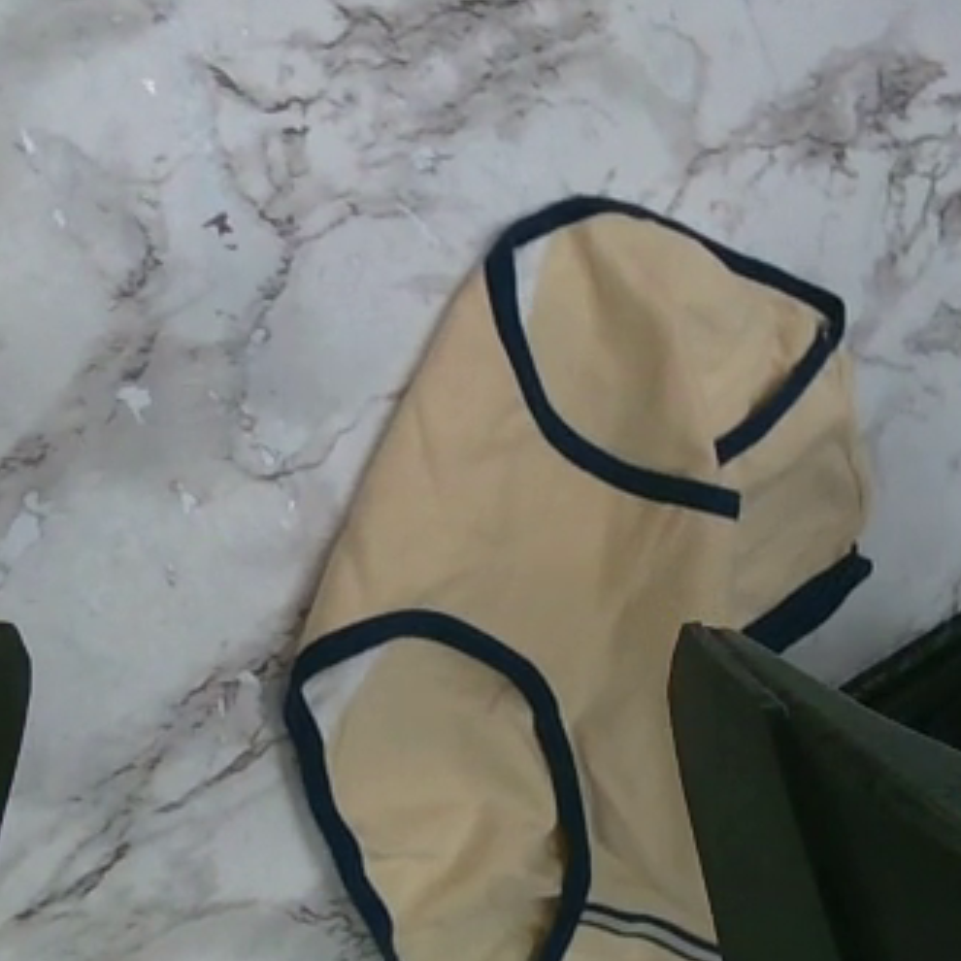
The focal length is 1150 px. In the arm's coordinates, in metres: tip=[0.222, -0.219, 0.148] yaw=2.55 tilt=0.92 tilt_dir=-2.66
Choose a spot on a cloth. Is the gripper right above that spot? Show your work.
Cloth: at (615, 458)
Going straight down, the gripper lands at: (55, 543)
Offset right in the picture ≈ 0.167 m
Offset up in the picture ≈ 0.016 m
Picture right, in the arm's axes = (cos(yaw), sin(yaw)) = (cos(2.55), sin(2.55)) = (-0.830, 0.558)
Picture up, in the arm's axes = (-sin(yaw), cos(yaw)) = (-0.558, -0.830)
Move = offset right · picture right + offset up · picture up = 0.167 · (-0.830, 0.558) + 0.016 · (-0.558, -0.830) = (-0.148, 0.080) m
Goal = tip + move = (0.222, -0.219) + (-0.148, 0.080) = (0.074, -0.139) m
Length of the move = √((-0.148)² + 0.080²) = 0.168 m
Lined up (within 0.02 m)? 0.168 ≥ 0.02, so no
